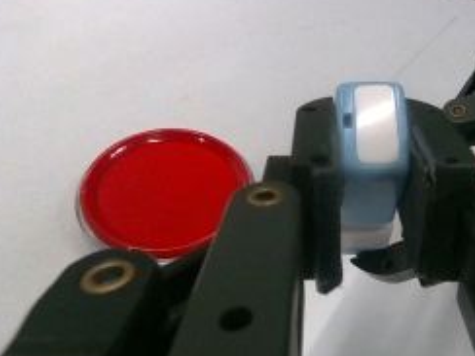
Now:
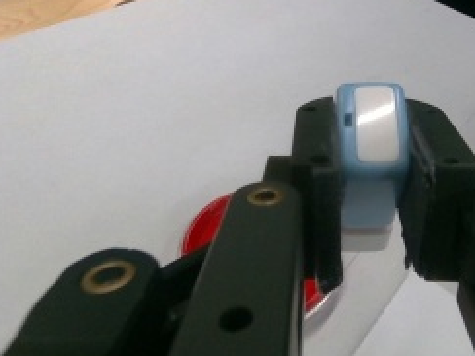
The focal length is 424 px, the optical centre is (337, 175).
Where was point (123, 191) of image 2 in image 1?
[29, 134]
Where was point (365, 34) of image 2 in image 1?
out of view
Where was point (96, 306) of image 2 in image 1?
on the gripper
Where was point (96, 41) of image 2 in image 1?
out of view
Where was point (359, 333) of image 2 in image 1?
hidden
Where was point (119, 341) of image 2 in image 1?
on the gripper
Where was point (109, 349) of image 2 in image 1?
on the gripper
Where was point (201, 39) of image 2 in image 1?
out of view
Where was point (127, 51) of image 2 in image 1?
out of view
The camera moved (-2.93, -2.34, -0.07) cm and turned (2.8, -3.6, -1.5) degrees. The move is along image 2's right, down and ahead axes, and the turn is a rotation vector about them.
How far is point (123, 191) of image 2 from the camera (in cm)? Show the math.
Same point in image 1: (29, 134)
Lens distortion: small
With the camera's turn undone = (29, 134) rotated by (-2.8, 3.6, 1.5) degrees = (70, 149)
Disparity in x = 70 - 123 = -53 px
Pixels from centre = 70 - 337 = -267 px
Depth = (focal length * move right - pixels from centre * move ahead) / disparity = (424 * (-2.93) - (-267) * (-0.07)) / (-53) = (-1242.32 - 18.69) / (-53) = -1261.01 / (-53) = 23.8 cm
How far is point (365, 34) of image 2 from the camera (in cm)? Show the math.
Same point in image 1: out of view, so can't triangulate
Depth: about 40.4 cm
